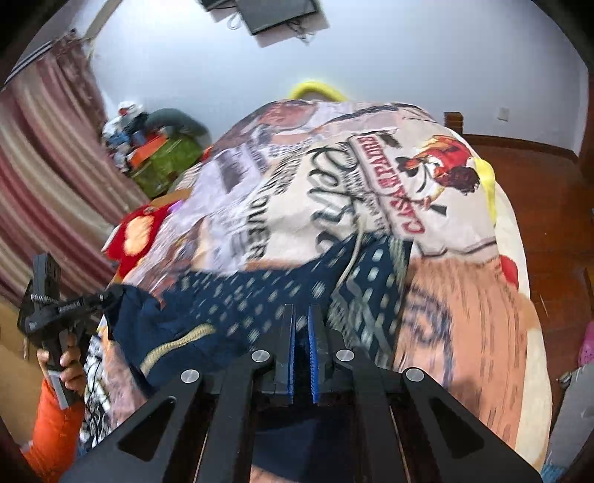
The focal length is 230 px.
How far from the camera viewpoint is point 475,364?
14.5 cm

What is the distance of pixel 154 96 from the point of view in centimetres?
120.4

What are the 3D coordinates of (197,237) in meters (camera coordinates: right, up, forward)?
(-0.238, 0.030, 0.490)

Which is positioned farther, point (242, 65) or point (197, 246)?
point (242, 65)

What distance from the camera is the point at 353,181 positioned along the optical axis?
358 mm

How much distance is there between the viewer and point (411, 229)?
0.289m

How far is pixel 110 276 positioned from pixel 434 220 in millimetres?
1923

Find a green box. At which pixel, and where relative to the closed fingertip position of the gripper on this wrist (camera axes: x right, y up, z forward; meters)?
[167,160], offset (-0.943, 0.679, 1.202)

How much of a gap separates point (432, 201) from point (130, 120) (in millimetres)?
1881

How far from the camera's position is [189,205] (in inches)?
24.03

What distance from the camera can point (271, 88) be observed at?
1.158 meters

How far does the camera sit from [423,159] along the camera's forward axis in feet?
1.115

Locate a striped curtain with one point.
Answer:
(45, 178)

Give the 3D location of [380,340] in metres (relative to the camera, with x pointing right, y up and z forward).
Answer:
(0.069, -0.077, 0.178)

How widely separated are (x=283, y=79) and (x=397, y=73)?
2.214 ft

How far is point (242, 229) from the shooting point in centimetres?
39.3

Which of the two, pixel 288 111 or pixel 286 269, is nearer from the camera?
pixel 286 269

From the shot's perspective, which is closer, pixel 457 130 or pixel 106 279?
pixel 457 130

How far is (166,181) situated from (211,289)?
4.781 feet
